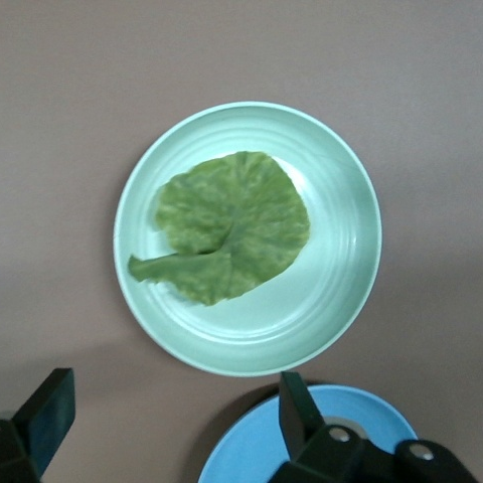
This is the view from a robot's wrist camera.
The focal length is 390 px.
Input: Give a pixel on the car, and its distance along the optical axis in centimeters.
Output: I can't tell, because I don't see any car.
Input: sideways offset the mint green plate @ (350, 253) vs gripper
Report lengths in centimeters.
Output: My estimate is 12.8 centimeters to the right.
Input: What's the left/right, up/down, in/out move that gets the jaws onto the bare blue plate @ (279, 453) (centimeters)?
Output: It's 7.4 centimeters to the right, 12.1 centimeters down and 14.4 centimeters forward.
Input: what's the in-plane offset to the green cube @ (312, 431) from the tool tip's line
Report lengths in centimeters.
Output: I can't spot any green cube.
